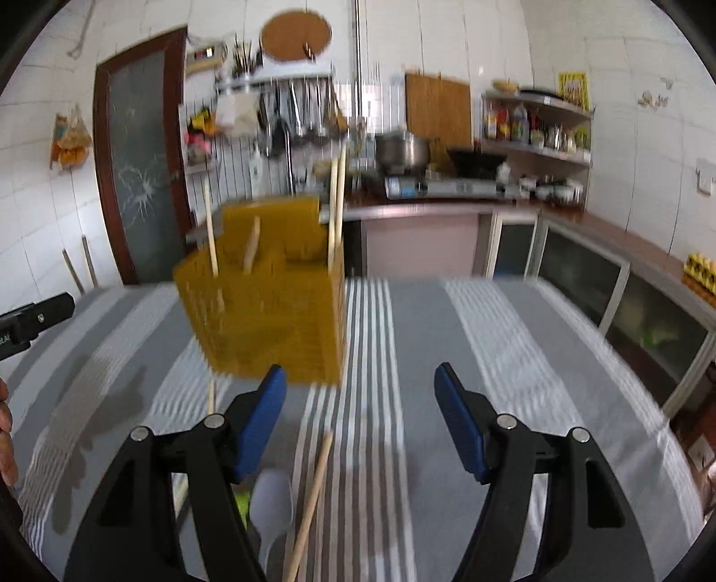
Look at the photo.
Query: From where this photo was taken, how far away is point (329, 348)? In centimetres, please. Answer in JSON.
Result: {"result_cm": 24.0}
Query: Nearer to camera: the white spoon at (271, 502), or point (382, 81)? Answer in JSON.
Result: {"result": "white spoon at (271, 502)"}
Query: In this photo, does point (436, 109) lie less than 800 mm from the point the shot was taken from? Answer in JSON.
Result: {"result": false}
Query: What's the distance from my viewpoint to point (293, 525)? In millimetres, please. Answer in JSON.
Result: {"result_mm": 143}
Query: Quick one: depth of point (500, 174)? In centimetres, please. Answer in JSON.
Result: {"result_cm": 126.6}
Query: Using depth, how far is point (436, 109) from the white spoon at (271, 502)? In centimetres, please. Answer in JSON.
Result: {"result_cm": 171.4}
